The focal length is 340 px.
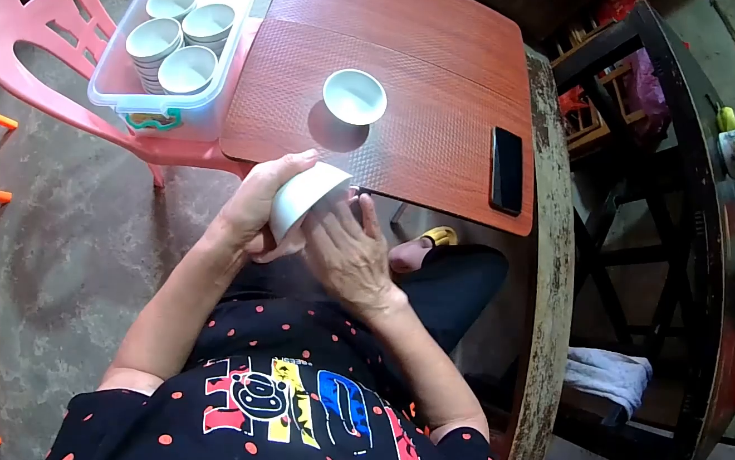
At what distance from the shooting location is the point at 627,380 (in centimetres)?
56.6

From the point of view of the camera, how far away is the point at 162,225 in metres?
0.91

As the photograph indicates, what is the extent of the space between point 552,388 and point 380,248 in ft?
1.89

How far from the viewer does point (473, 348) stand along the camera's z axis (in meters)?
1.13

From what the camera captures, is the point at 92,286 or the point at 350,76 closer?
the point at 350,76

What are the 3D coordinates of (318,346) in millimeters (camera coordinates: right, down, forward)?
(-58, 143, 400)

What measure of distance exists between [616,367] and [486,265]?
0.51 m

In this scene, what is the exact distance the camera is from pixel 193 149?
577 millimetres

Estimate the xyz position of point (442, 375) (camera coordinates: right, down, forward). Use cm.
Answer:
(9.6, 17.6, 38.9)

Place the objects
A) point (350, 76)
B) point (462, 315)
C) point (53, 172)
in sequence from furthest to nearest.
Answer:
1. point (53, 172)
2. point (462, 315)
3. point (350, 76)

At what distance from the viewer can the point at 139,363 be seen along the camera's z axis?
11.11 inches

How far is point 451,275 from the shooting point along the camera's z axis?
581 millimetres

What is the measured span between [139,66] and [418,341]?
24.58 inches

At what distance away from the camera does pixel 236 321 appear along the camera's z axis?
0.40m

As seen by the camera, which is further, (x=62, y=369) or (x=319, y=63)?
(x=62, y=369)

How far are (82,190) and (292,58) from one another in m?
0.88

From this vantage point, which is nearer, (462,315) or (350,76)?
(350,76)

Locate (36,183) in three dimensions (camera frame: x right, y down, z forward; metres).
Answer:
(-1.153, -0.204, 0.776)

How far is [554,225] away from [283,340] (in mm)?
618

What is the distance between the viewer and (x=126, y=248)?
0.87 m

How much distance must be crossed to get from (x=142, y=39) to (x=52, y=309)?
3.020 feet

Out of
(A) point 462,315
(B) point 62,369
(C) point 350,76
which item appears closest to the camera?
(C) point 350,76

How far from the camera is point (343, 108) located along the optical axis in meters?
0.50
